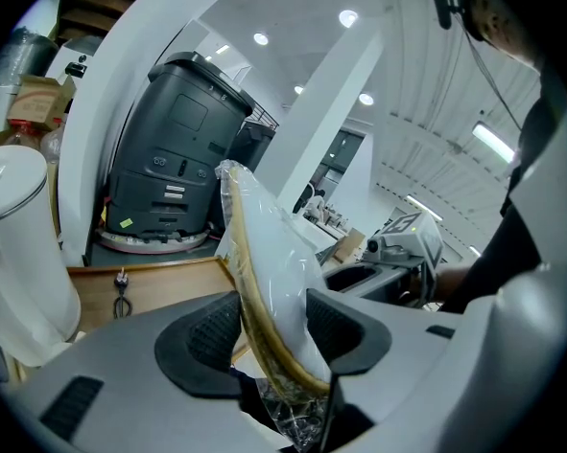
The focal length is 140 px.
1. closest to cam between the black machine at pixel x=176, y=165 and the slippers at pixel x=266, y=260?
slippers
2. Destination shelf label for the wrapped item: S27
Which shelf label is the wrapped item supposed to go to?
The wrapped item should go to the shelf labelled S27.
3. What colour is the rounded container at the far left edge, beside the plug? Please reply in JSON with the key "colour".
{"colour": "white"}
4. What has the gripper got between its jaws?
A white item with a tan edge, in clear plastic
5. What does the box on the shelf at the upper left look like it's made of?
Cardboard
